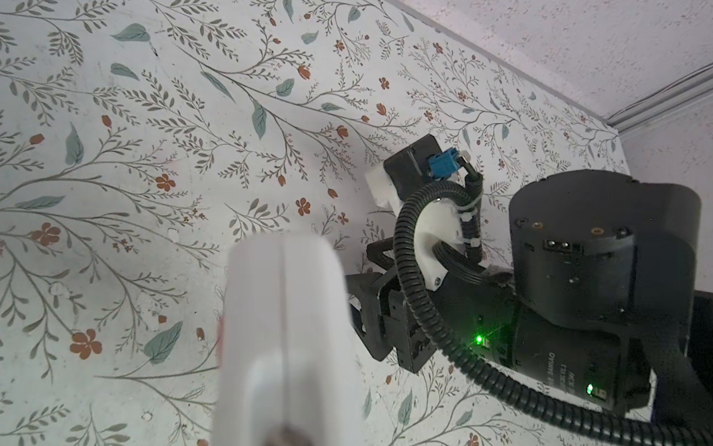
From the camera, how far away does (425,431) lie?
0.359 m

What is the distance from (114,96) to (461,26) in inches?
21.74

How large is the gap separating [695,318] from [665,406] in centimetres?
5.6

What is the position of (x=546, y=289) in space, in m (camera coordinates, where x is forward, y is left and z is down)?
(0.195, -0.089, 0.030)

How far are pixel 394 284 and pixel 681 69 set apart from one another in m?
0.821

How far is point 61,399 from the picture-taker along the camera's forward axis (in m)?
0.202

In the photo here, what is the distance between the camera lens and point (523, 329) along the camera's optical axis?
23.2 centimetres

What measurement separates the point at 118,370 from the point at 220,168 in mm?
170

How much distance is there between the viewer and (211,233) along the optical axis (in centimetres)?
29.2

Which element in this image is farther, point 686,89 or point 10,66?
point 686,89

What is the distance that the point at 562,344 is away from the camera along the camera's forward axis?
0.715 feet

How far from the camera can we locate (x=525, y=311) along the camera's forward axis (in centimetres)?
23.3

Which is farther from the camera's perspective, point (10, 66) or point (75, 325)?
point (10, 66)

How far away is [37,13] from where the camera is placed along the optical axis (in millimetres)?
261

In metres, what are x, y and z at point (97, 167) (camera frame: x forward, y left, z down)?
(0.254, 0.198, -0.040)

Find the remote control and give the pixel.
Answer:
[289,343]

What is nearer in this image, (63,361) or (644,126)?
(63,361)

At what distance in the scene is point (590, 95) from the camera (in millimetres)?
837
